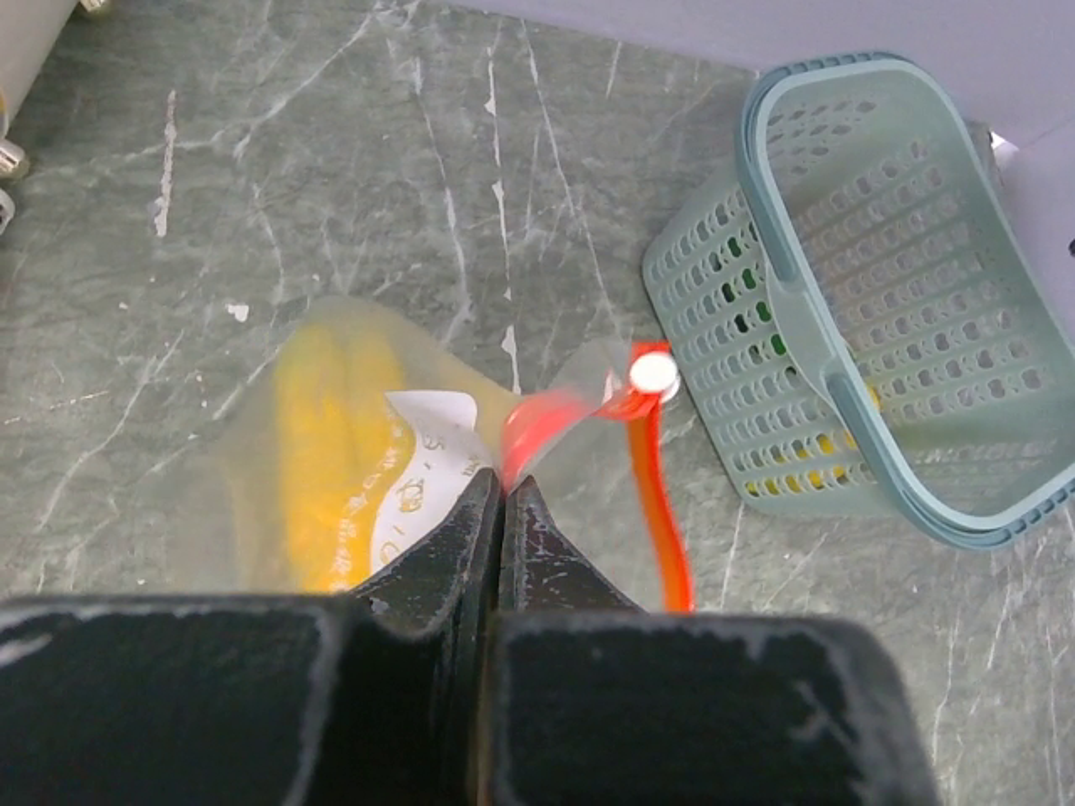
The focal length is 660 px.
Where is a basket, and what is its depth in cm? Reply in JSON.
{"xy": [870, 348], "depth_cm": 51.5}
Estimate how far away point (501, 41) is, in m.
0.53
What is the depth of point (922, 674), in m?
0.53
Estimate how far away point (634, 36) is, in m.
0.57
